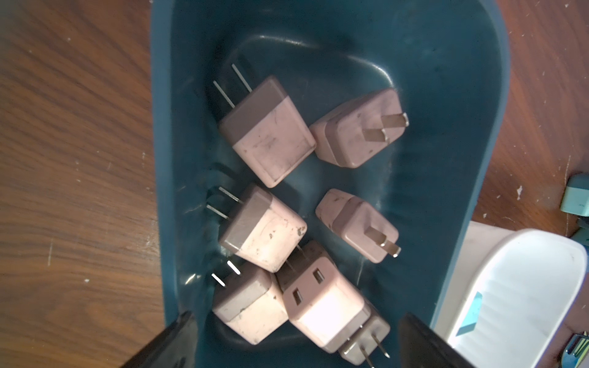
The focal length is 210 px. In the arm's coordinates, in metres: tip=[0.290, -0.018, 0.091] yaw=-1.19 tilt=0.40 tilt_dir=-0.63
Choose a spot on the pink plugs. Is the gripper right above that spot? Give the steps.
Pink plugs: pixel (267, 134)
Spot straight below the gripper: (272, 257)
Error right in the picture ≈ -0.001 m
Error up in the picture ≈ 0.071 m
Picture right, in the arm's axes = (cos(yaw), sin(yaw)) = (cos(-1.19), sin(-1.19)) = (0.372, -0.928)
Picture up, in the arm's axes = (-sin(yaw), cos(yaw)) = (0.928, 0.372)
Move = error right × picture right + error up × picture up = -0.001 × (0.372, -0.928) + 0.071 × (0.928, 0.372) = (0.066, 0.027) m
Target = tip + move = (0.290, -0.018) + (0.066, 0.027) = (0.356, 0.009) m
Length of the move = √(0.066² + 0.027²) = 0.071 m
Lined up (within 0.02 m)? 0.071 ≥ 0.02, so no
